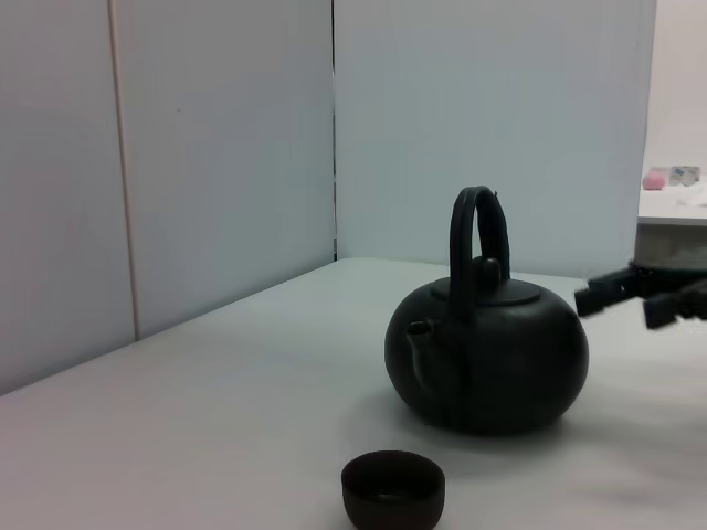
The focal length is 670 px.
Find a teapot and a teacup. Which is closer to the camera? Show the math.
Teapot: pixel (486, 352), depth ≈ 39.8 cm
Teacup: pixel (392, 488), depth ≈ 36.1 cm
Depths: 36.1 < 39.8
Closer to the camera: teacup
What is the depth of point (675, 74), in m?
2.247
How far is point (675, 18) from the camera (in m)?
2.229
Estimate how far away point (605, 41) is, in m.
0.787
